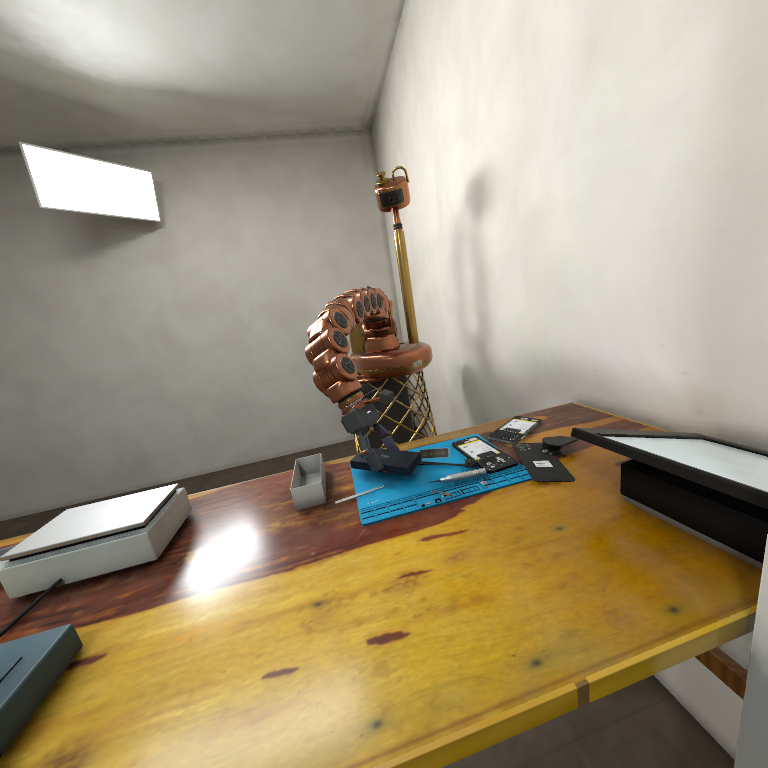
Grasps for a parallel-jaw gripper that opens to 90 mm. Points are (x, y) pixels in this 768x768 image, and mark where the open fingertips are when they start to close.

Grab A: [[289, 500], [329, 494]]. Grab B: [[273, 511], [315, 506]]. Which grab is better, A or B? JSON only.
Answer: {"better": "A", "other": "misses"}

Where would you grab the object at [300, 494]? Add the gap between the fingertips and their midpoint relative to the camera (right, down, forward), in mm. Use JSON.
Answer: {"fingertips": [[288, 506], [330, 492]], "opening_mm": 85, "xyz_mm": [-152, 234, 607]}

